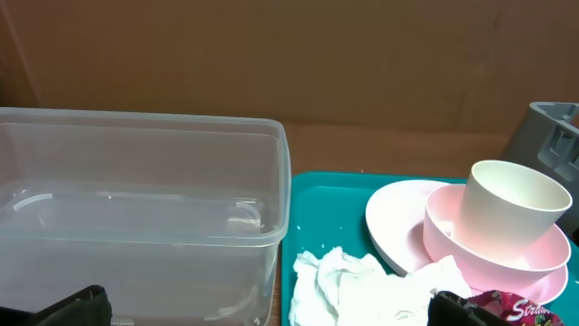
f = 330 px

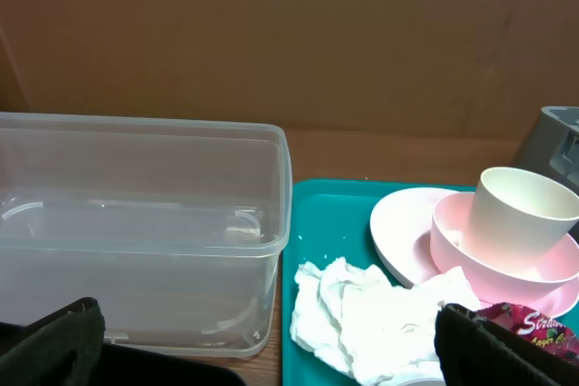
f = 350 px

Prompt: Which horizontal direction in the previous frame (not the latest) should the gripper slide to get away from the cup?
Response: left

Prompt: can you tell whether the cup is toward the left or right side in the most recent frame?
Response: right

